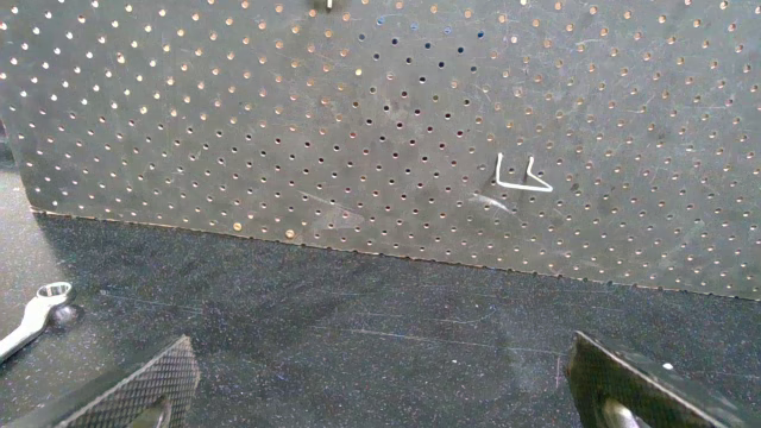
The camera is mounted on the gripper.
Tallying items from right to left across the image, does the bare metal hook near 505,184 get tallied before the wrench near 54,296?
=> Yes
Which is nearer to bumping into the top border of the picture: the wrench near 54,296 or the bare metal hook near 505,184?
=> The bare metal hook
If a hook dragged the wrench near 54,296 horizontally until it lined up with the picture's centre, would it move left or right?
=> Right
When handing tools across in bottom-to-top image order, which of the bare metal hook near 505,184 or the wrench near 54,296 passes over last?
=> The bare metal hook
If this photo were printed mirror-reversed across a two-page spread, which page would the bare metal hook near 505,184 be on, left or right?
=> Left
